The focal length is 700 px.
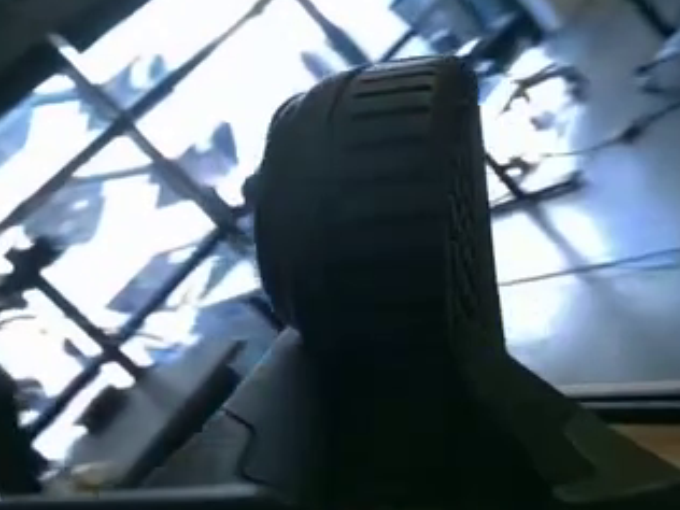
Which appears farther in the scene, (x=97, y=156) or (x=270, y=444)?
(x=97, y=156)

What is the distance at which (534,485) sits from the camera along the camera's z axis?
0.07 m

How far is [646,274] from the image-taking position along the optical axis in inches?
97.77

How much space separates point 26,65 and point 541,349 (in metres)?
2.82

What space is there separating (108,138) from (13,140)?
46.2 cm

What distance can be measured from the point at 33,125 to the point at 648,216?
2.91m

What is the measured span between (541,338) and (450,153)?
8.798 ft

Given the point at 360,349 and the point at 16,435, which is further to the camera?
the point at 16,435

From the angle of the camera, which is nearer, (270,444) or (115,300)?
(270,444)

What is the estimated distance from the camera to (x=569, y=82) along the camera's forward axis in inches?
168.02

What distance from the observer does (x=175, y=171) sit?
370.5 centimetres

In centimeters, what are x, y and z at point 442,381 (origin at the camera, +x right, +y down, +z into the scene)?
(1.3, 1.7, 9.3)

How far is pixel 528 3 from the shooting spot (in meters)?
4.45

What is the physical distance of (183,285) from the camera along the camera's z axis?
363.7cm

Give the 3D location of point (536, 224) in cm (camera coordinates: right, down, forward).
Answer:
(96.9, -15.0, 347.2)

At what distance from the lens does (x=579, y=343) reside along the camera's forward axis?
244.6 cm

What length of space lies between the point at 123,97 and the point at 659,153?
265.7 centimetres

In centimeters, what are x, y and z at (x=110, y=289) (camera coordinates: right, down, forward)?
(-117.6, 17.6, 354.1)

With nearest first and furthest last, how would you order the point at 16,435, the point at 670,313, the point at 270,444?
1. the point at 270,444
2. the point at 16,435
3. the point at 670,313

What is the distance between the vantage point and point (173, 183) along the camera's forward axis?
12.146 ft

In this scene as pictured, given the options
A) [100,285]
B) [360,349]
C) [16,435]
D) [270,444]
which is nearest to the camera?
[270,444]

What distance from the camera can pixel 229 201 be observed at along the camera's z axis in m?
3.80

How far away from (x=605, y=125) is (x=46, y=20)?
9.858 ft
